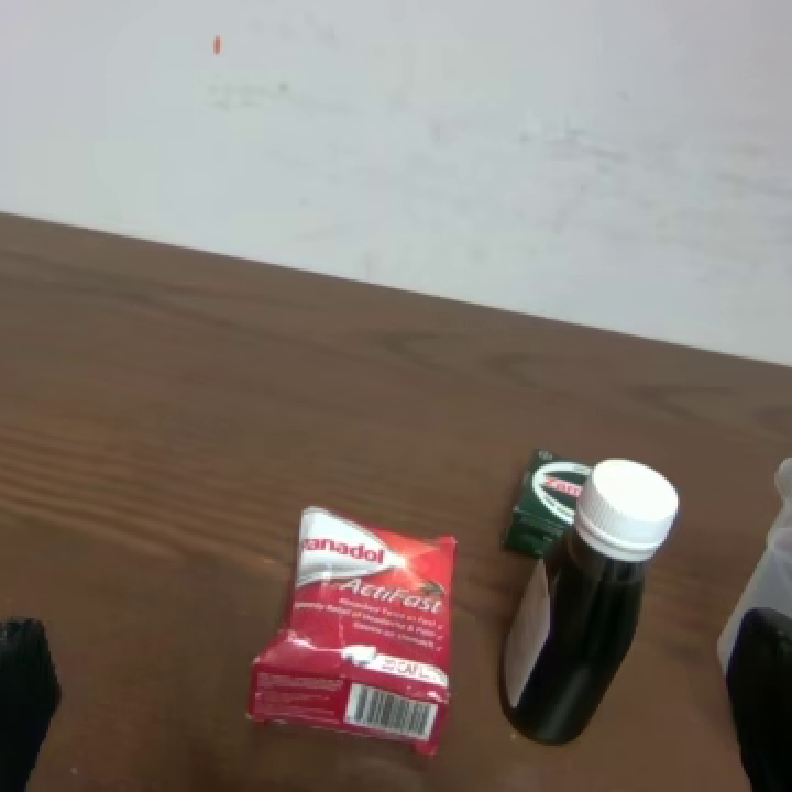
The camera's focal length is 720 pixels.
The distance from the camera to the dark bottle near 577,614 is 24.0 cm.
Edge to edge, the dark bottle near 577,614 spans 3.8 cm.
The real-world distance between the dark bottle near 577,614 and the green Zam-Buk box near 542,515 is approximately 11.4 cm.
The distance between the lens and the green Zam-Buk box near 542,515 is 35.2 cm.
